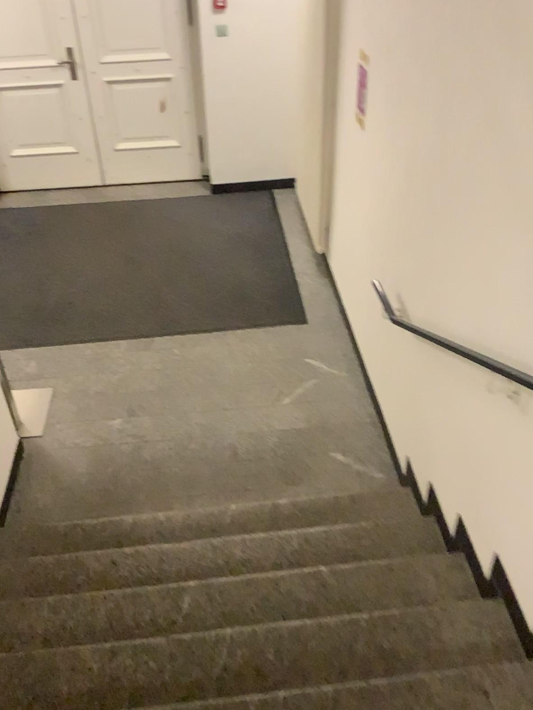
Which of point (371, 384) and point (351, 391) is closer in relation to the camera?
point (371, 384)

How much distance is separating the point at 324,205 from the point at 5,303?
2248 mm

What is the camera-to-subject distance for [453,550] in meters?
2.69

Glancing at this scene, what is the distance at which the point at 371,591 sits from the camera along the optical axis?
2535mm

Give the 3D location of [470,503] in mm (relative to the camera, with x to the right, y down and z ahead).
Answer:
(708, 516, 2495)

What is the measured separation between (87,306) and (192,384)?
1.12 meters

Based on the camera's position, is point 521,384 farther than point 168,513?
No

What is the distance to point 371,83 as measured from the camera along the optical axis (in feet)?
10.5

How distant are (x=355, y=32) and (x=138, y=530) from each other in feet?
8.69

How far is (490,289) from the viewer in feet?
7.19

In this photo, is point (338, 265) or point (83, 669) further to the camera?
point (338, 265)

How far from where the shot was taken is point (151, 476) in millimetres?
3563

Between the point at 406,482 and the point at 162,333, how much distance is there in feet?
6.20

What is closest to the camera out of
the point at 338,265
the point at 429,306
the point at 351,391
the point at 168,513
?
the point at 429,306

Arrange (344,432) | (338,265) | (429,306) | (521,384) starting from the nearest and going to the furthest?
(521,384), (429,306), (344,432), (338,265)

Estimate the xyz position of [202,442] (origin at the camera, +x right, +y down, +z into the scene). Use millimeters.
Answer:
(-337, 461, 3784)

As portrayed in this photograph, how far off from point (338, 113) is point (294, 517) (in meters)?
2.46

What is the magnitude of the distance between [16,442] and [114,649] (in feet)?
5.84

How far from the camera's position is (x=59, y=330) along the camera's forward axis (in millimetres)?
4557

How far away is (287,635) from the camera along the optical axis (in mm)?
2299

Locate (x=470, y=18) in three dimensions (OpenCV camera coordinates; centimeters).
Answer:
(62, -102, 218)

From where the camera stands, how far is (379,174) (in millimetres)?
3313

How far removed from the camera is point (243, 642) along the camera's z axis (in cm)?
227
